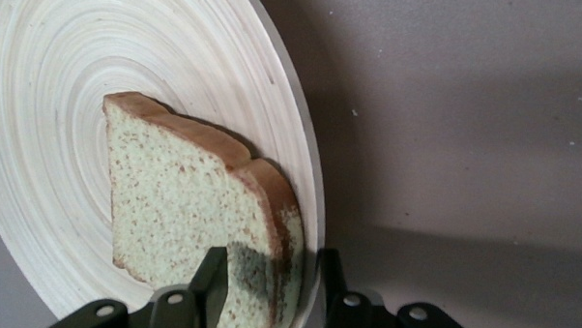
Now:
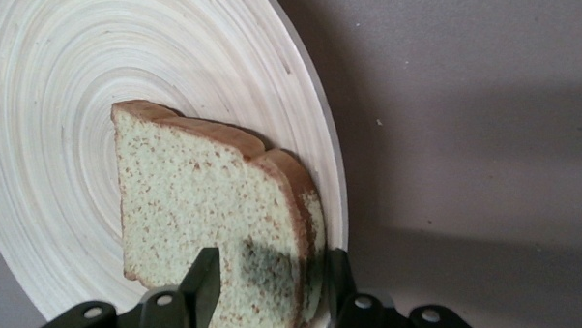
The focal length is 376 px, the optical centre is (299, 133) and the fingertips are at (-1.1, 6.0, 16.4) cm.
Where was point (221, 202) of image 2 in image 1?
[204, 208]
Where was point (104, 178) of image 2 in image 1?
[96, 164]
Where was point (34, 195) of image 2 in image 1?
[28, 175]
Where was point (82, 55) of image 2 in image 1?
[75, 41]
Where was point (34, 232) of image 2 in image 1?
[28, 210]
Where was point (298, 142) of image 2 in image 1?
[280, 153]
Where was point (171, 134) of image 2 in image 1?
[159, 134]
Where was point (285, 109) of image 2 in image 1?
[269, 118]
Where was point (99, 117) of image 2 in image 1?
[91, 103]
